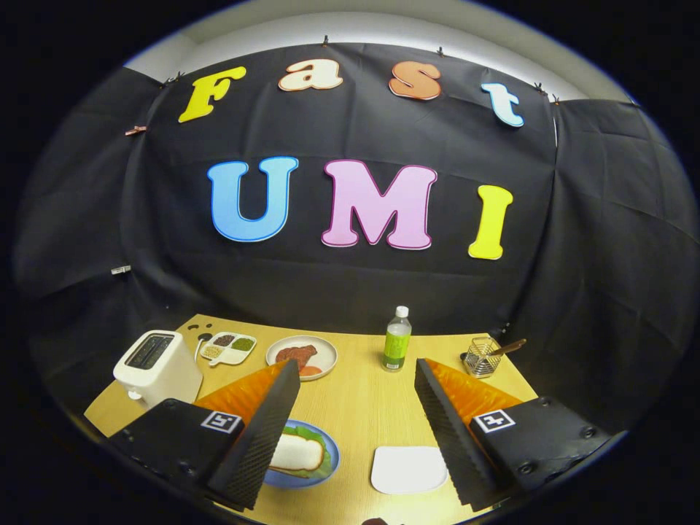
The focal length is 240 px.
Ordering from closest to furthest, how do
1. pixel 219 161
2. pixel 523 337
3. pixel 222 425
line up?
1. pixel 222 425
2. pixel 219 161
3. pixel 523 337

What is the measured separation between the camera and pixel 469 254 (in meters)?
0.750

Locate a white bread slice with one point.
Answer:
[295, 453]

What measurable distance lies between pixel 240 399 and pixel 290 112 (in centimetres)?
87.6

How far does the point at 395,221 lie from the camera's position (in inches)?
28.60

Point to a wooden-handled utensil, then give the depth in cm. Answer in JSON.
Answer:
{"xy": [512, 346], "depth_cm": 45.3}

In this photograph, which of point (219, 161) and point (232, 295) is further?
point (232, 295)

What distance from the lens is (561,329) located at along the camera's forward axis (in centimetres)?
61.5

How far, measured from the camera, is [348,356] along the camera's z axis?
2.118ft

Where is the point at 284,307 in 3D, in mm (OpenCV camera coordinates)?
(-236, 181, 814)

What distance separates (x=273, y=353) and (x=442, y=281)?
0.609m

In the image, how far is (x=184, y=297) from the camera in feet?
2.719

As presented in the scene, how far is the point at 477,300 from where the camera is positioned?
2.608 ft

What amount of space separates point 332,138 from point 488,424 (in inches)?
31.89

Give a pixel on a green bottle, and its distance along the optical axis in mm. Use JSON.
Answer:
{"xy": [396, 340], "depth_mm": 544}

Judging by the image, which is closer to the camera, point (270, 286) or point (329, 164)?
point (329, 164)

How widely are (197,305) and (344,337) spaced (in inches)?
24.92

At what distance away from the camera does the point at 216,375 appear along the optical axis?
1.626ft

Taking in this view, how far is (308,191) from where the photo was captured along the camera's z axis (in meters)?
0.711

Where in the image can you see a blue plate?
(335, 458)

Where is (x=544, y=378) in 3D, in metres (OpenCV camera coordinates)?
(0.810, 0.553, 0.628)

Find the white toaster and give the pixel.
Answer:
(155, 367)

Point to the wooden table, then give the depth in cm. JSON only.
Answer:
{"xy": [356, 407], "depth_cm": 44.1}
